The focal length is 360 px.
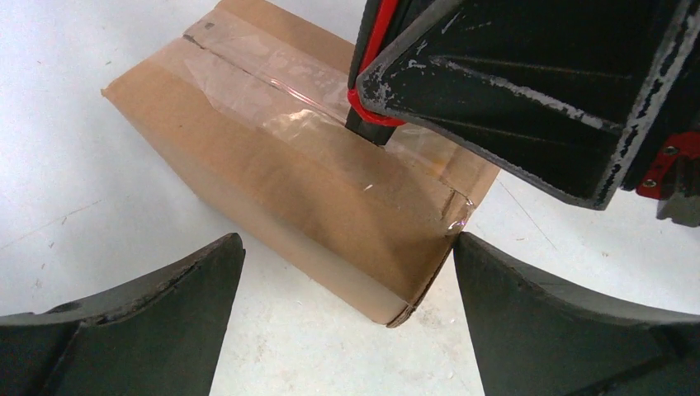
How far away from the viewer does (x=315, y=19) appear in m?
0.380

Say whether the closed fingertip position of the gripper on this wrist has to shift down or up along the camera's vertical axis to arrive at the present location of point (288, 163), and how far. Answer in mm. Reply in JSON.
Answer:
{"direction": "up", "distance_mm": 32}

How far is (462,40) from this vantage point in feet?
0.284

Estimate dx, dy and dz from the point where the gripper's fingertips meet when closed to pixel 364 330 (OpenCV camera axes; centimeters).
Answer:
(1.0, 6.9, 8.5)

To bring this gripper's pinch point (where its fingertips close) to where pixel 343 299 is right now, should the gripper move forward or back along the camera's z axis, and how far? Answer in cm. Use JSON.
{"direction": "forward", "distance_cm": 8.6}

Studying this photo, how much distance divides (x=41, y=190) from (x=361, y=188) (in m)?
0.281

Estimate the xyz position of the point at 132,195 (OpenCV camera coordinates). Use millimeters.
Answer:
(-173, -3, 276)

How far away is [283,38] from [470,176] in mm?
114

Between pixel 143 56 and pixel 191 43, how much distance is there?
0.738 feet

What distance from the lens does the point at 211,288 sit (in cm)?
11.6

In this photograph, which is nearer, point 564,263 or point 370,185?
point 370,185

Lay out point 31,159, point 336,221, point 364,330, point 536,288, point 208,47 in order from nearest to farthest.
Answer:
point 536,288, point 336,221, point 208,47, point 364,330, point 31,159

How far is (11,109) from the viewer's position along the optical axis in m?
0.314

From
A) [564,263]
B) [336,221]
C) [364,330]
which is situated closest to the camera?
[336,221]

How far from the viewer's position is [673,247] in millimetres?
266

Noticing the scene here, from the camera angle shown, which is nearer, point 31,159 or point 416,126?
point 416,126

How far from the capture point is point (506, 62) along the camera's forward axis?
0.276ft

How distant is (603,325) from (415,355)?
18.5 centimetres

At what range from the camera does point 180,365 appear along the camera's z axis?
0.095 m

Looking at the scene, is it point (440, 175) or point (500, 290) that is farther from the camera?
point (440, 175)

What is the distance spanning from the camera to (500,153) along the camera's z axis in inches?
3.86

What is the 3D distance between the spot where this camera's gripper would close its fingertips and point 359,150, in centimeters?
3.9

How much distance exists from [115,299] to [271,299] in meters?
0.168

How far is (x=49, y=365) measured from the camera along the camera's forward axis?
55 mm

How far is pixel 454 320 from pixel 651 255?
163 mm

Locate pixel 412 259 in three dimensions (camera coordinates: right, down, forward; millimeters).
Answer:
(23, 23, 135)

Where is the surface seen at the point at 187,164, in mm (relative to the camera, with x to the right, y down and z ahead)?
(-79, -16, 168)
